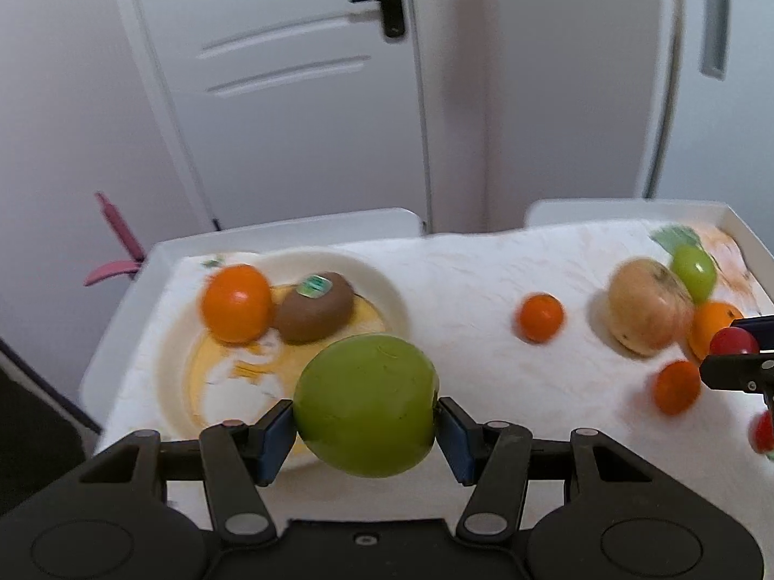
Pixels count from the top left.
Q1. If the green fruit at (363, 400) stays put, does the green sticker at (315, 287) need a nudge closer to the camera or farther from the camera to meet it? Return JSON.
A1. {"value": "closer"}

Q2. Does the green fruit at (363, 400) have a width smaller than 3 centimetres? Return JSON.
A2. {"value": false}

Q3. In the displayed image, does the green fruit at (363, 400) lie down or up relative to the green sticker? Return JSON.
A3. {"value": "down"}

